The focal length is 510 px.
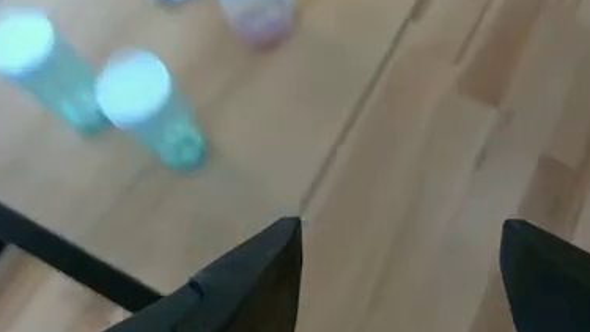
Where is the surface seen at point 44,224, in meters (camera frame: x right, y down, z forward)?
(-0.109, 0.026, 0.242)

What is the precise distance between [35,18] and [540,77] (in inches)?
14.05

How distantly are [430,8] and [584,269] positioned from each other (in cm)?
39.3

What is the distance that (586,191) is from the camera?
362mm

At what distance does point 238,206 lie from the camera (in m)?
0.236

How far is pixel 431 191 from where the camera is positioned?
37.6 cm

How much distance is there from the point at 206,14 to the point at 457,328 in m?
0.260

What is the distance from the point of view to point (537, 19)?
1.365ft

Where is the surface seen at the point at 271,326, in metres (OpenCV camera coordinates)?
(-0.003, 0.025, 0.082)

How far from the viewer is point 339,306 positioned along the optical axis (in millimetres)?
361

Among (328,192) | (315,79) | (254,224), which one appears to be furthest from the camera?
(328,192)

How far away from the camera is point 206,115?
0.252 metres

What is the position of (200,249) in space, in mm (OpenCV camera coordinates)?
(-40, 36, 231)

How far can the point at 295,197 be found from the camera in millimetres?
235

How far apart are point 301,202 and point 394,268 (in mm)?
157

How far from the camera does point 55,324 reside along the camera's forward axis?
0.378 meters

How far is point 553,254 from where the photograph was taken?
81mm

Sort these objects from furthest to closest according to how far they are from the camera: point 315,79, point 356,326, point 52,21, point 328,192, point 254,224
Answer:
point 328,192, point 356,326, point 52,21, point 315,79, point 254,224

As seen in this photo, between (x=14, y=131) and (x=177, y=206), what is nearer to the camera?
(x=177, y=206)

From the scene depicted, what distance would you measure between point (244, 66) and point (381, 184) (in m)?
0.164

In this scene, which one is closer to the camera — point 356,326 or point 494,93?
point 356,326

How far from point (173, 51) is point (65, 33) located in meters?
0.058
